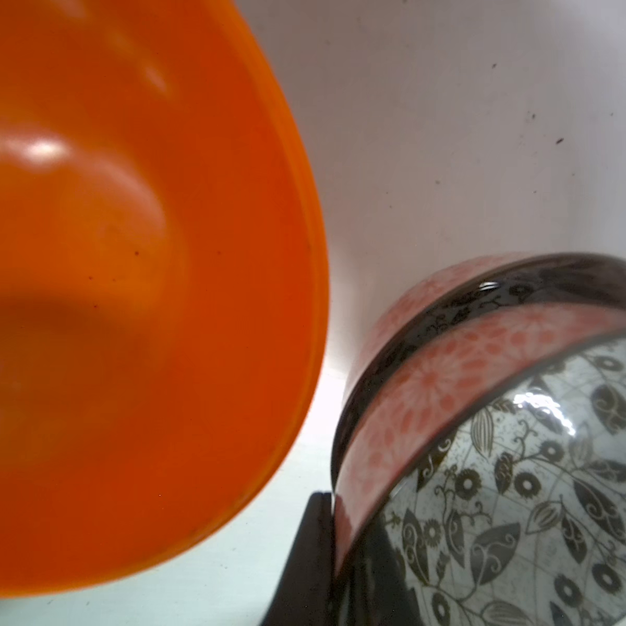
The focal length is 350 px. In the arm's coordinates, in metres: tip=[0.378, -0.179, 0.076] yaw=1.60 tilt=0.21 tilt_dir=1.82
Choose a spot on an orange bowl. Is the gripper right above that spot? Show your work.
Orange bowl: at (66, 272)
Spot straight below the gripper: (316, 380)
Offset right in the picture ≈ -0.068 m
Offset up in the picture ≈ 0.055 m
Picture right, in the arm's axes = (cos(yaw), sin(yaw)) = (cos(1.60), sin(1.60)) = (-0.029, 1.000)
Picture up, in the arm's axes = (-sin(yaw), cos(yaw)) = (-1.000, -0.029)
Move = offset right × picture right + offset up × picture up = -0.068 × (-0.029, 1.000) + 0.055 × (-1.000, -0.029) = (-0.053, -0.070) m
Goal = tip + move = (0.378, -0.179) + (-0.053, -0.070) = (0.325, -0.249) m
Distance to move = √((-0.053)² + (-0.070)²) = 0.088 m
Lined up (within 0.02 m)? 0.088 ≥ 0.02, so no
